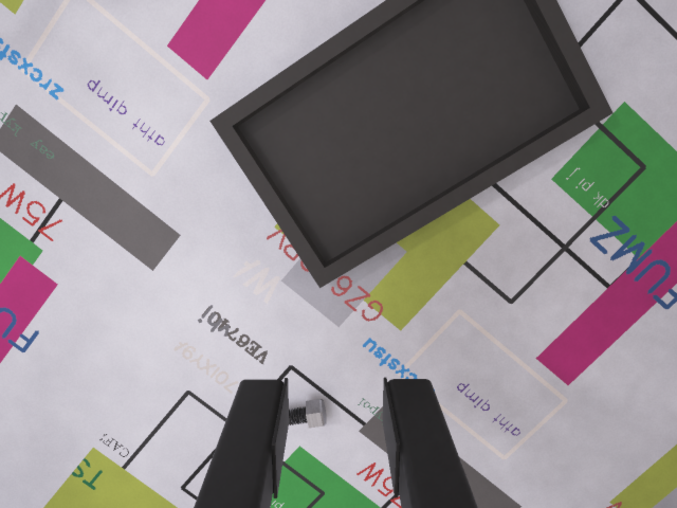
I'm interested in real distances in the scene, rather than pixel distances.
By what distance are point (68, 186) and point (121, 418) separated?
11.7cm

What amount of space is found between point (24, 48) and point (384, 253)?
17.9 cm

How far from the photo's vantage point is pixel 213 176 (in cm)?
22.5

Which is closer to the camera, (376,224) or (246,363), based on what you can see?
(376,224)

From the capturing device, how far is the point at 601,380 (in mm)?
240

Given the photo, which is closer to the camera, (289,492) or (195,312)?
(195,312)

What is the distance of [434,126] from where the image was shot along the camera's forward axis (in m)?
0.214

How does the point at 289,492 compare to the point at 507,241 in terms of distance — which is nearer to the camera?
the point at 507,241

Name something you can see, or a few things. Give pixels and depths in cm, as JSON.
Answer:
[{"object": "bolt", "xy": [309, 414], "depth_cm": 23.6}, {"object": "tray", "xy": [407, 121], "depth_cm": 21.3}]

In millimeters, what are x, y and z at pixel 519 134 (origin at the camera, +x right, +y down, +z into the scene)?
(77, -50, 213)

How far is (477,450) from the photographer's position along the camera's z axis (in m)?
0.251

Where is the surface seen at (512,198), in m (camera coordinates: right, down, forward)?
(0.077, -0.024, 0.222)

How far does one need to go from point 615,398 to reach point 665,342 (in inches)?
1.38

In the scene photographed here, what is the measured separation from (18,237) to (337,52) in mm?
169

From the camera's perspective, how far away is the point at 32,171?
0.747ft

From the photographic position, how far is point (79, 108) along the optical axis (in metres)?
0.221

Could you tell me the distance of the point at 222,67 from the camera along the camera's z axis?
21.4cm

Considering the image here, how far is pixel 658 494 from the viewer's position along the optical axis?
25.2cm
